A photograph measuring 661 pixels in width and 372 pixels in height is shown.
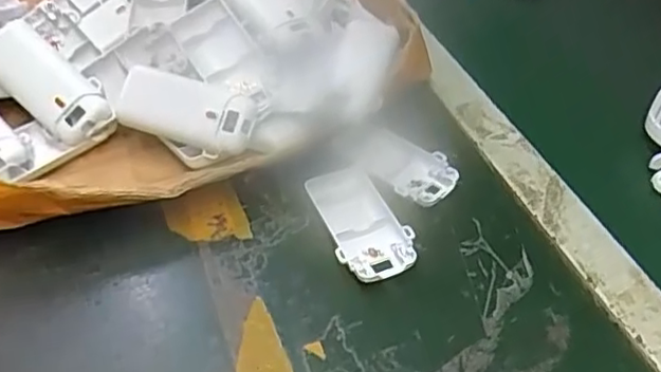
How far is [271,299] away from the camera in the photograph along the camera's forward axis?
1.344 feet

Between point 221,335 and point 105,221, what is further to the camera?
point 105,221

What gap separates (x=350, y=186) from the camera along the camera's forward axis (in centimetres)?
46.7

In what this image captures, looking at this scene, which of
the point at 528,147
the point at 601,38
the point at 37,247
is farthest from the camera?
the point at 601,38

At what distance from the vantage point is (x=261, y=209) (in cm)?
45.8

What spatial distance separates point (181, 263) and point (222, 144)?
0.084 metres

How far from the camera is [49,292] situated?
0.414 meters

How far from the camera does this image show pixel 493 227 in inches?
17.77

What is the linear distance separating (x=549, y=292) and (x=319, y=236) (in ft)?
0.505

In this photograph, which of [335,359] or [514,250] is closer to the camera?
[335,359]

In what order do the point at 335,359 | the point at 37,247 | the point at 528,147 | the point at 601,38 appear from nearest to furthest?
the point at 335,359, the point at 37,247, the point at 528,147, the point at 601,38

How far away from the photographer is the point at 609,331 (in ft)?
1.305

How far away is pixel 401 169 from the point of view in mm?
476

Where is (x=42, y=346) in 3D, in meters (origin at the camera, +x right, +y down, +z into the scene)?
(-0.163, 0.091, 0.387)

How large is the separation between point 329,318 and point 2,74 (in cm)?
28.8

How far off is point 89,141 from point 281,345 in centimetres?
21.0

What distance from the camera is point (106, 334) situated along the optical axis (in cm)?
39.2

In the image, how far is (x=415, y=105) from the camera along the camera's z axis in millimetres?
525

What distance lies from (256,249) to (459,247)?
136mm

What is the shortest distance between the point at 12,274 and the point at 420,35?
0.337 m

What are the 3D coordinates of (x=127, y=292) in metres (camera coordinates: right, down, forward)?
(-0.124, 0.065, 0.413)

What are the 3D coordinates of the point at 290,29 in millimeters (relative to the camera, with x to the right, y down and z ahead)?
(-29, -115, 481)

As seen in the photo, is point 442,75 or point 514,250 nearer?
point 514,250
